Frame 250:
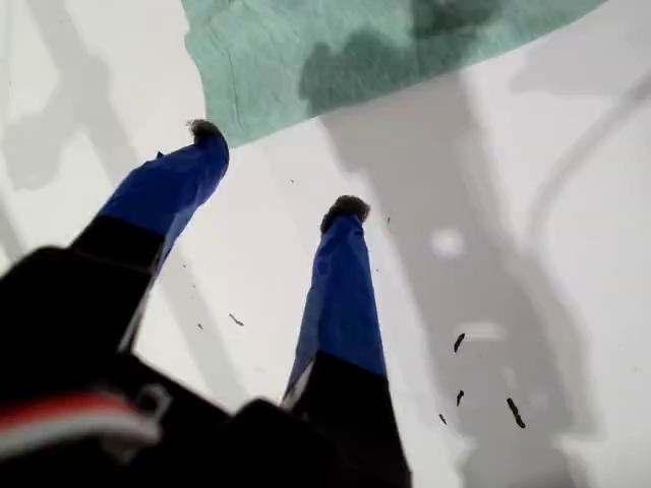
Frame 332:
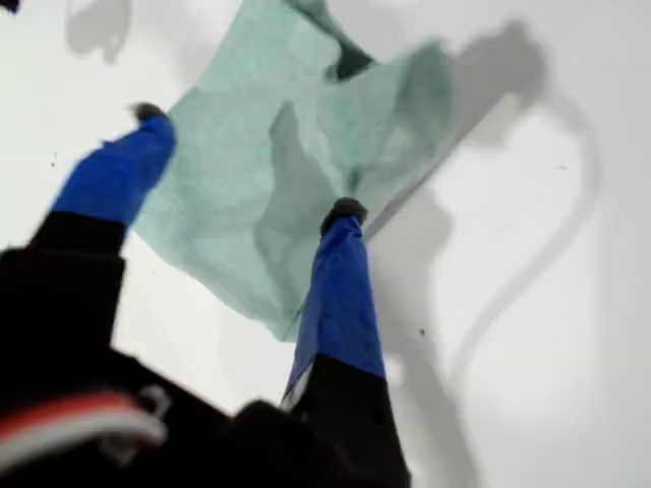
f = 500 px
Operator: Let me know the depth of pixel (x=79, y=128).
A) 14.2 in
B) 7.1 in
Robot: A
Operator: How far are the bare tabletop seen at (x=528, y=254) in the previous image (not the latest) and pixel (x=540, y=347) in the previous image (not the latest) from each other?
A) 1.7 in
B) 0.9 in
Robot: A
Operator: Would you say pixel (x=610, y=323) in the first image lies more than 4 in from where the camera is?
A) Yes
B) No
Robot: A
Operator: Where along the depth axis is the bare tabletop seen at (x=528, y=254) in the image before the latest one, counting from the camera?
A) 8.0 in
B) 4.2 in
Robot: A
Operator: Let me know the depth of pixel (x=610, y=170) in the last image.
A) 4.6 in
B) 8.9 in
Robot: B
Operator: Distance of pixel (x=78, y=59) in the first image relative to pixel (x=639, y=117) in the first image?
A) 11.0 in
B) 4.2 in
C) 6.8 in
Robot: A
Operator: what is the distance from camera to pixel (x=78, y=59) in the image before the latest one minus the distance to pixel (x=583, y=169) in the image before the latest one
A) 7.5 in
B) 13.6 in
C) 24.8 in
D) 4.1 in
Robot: D
